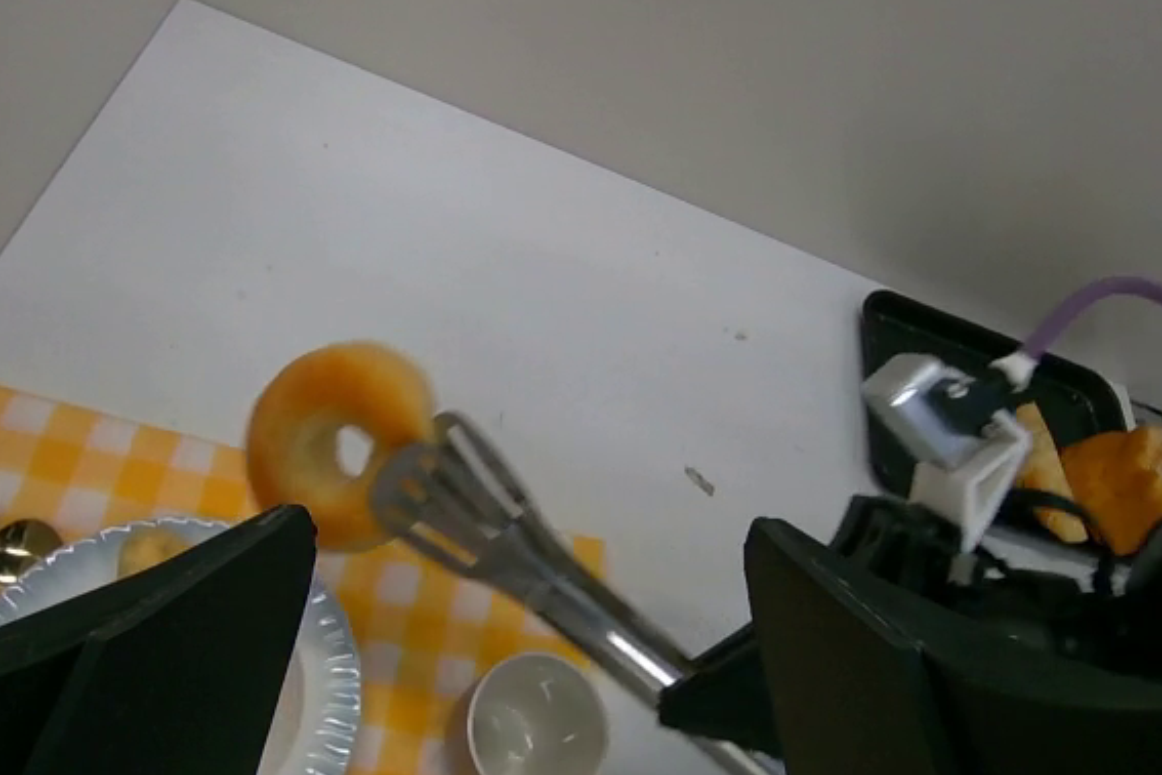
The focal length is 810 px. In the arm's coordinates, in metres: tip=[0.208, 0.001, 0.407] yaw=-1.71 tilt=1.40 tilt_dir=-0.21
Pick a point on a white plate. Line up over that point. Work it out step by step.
White plate: at (318, 716)
Spot straight below the gripper: (320, 759)
Error right in the picture: about -0.004 m
Error up in the picture: about 0.024 m
Picture right, in the arm's axes = (cos(yaw), sin(yaw)) = (cos(-1.71), sin(-1.71)) = (-0.139, -0.990)
Picture up, in the arm's axes = (-sin(yaw), cos(yaw)) = (0.990, -0.139)
Move = error right * picture right + error up * picture up = -0.004 * (-0.139, -0.990) + 0.024 * (0.990, -0.139) = (0.024, 0.001) m
Target = tip + move = (0.208, 0.001) + (0.024, 0.001) = (0.232, 0.002) m
Length of the move = sqrt(0.024^2 + 0.001^2) = 0.024 m
Lined up already (within 0.02 m)? 0.024 >= 0.02, so no
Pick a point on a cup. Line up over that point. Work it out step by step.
Cup: at (527, 728)
Spot straight below the gripper: (320, 759)
Error right in the picture: about 0.121 m
Error up in the picture: about 0.025 m
Picture right, in the arm's axes = (cos(yaw), sin(yaw)) = (cos(-1.71), sin(-1.71)) = (-0.139, -0.990)
Picture up, in the arm's axes = (-sin(yaw), cos(yaw)) = (0.990, -0.139)
Move = error right * picture right + error up * picture up = 0.121 * (-0.139, -0.990) + 0.025 * (0.990, -0.139) = (0.008, -0.123) m
Target = tip + move = (0.208, 0.001) + (0.008, -0.123) = (0.216, -0.122) m
Length of the move = sqrt(0.008^2 + (-0.123)^2) = 0.123 m
Lined up already (within 0.02 m)? 0.123 >= 0.02, so no
